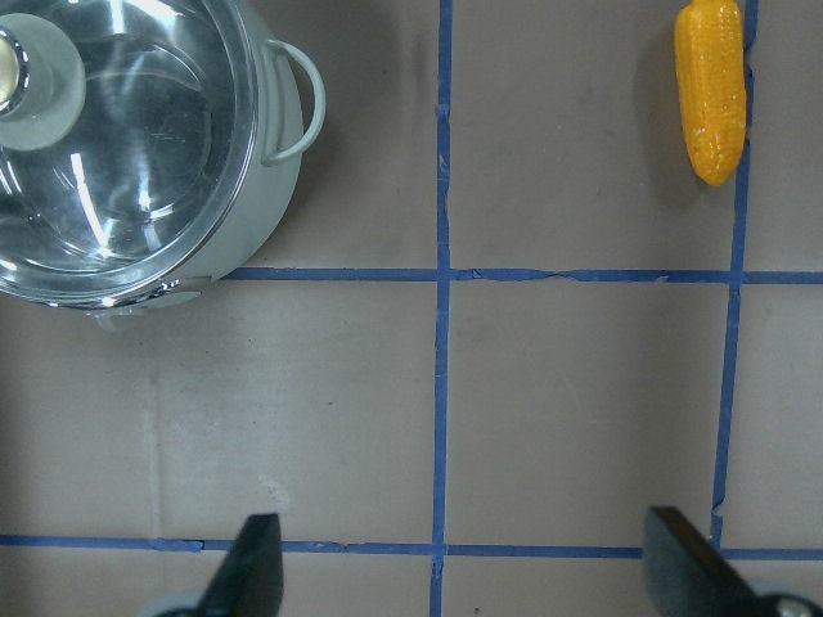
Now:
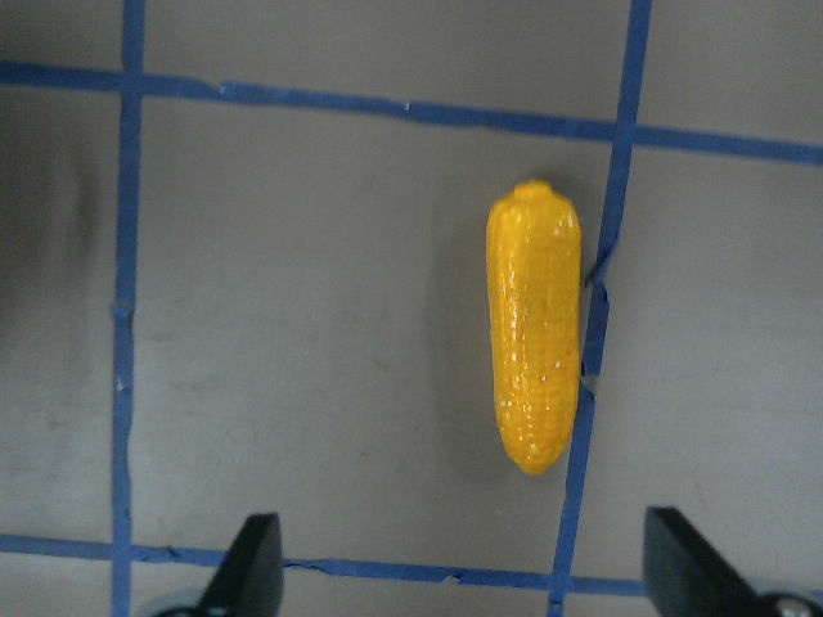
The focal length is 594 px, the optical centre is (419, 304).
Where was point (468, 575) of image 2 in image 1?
[673, 275]
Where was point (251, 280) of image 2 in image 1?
[523, 83]
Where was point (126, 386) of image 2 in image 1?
[445, 160]
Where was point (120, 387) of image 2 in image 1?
[441, 161]
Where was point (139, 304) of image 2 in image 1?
[454, 105]
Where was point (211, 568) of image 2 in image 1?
[503, 282]
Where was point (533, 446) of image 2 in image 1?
[720, 156]
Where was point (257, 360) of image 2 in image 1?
[528, 135]
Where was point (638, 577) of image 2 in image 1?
[792, 268]
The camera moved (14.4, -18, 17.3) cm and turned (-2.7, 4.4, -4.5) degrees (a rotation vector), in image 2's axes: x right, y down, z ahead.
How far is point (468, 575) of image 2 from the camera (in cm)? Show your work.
Same point in image 1: (673, 275)
Lens distortion: small
With the camera's turn undone = (673, 275) rotated by (2.7, -4.4, 4.5) degrees = (624, 266)
Disparity in y = 266 − 575 = -309 px
Pixels from centre = 266 − 304 = -38 px
Depth = (focal length × move down − pixels from centre × move ahead) / disparity = (594 × (-18) − (-38) × 17.3) / (-309) = (-10692 − (-657.4)) / (-309) = -10034.6 / (-309) = 32.5 cm
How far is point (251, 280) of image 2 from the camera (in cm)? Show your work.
Same point in image 1: (523, 83)
Lens distortion: small
With the camera's turn undone = (523, 83) rotated by (2.7, -4.4, 4.5) degrees = (496, 61)
Disparity in x = 496 − 251 = 245 px
Pixels from centre = 496 − 419 = 77 px
Depth = (focal length × move right − pixels from centre × move ahead) / disparity = (594 × 14.4 − 77 × 17.3) / 245 = (8553.6 − 1332.1) / 245 = 7221.5 / 245 = 29.5 cm
